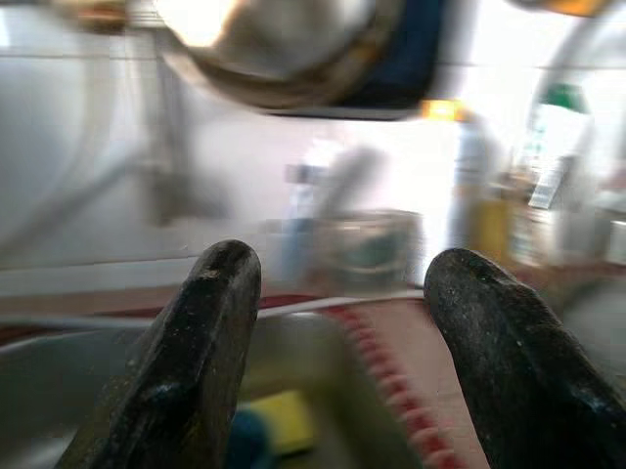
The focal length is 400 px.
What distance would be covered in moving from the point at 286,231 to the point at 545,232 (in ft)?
1.166

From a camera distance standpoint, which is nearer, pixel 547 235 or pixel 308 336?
pixel 308 336

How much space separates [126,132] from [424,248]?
1.253 ft

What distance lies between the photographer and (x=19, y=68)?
437 mm

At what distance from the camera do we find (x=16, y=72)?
437mm

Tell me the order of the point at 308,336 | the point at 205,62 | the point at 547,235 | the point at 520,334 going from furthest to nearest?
the point at 547,235 > the point at 308,336 > the point at 205,62 > the point at 520,334

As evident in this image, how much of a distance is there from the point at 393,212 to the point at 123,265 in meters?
0.357

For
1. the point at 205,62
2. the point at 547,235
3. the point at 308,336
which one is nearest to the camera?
the point at 205,62

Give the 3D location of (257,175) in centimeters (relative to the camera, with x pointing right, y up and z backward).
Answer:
(-7.4, 7.1, -50.9)

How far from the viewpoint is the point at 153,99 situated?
454mm

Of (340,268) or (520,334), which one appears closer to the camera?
(520,334)

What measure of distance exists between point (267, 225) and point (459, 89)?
1.025 feet

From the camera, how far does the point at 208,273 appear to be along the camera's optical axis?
0.275 ft

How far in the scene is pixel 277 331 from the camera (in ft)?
1.545

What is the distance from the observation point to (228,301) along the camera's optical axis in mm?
74

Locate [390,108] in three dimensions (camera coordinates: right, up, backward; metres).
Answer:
(0.093, 0.149, -0.483)

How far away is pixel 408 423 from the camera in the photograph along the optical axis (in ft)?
0.932

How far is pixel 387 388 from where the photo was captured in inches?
12.69

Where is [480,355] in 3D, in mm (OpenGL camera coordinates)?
(33, -25, -77)

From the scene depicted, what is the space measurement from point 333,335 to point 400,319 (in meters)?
0.077

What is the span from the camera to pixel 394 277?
1.514 feet

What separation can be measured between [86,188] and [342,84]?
12.95 inches
